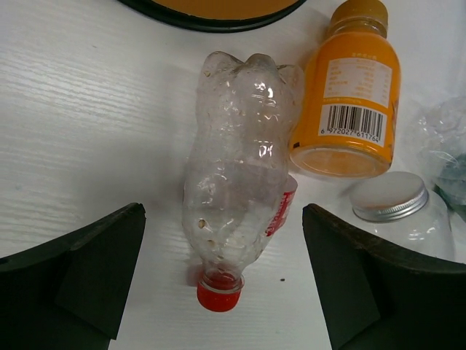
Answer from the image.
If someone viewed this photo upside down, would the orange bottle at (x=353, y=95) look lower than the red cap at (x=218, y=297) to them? Yes
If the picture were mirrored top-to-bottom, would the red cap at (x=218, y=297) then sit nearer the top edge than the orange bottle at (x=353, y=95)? Yes
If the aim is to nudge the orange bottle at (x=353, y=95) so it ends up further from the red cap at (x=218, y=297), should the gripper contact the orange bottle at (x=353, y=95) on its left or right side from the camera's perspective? Left
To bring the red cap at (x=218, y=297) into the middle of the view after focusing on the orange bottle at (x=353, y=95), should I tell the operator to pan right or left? Left
